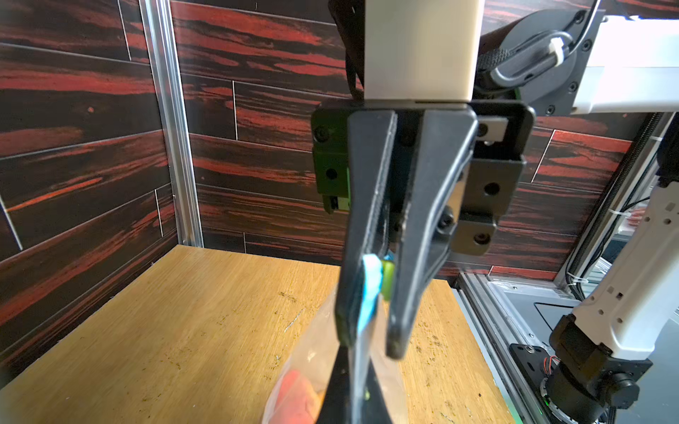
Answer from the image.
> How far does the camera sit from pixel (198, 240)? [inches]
About 23.8 inches.
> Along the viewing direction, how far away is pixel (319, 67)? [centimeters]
Maybe 46.0 centimeters.
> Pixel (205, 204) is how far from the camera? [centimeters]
58.3 centimeters, roughly.
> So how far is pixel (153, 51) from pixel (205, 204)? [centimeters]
Close to 29.6 centimeters.
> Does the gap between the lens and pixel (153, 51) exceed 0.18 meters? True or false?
true
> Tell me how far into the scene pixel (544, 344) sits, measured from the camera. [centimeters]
Somewhere near 47.2 centimeters.
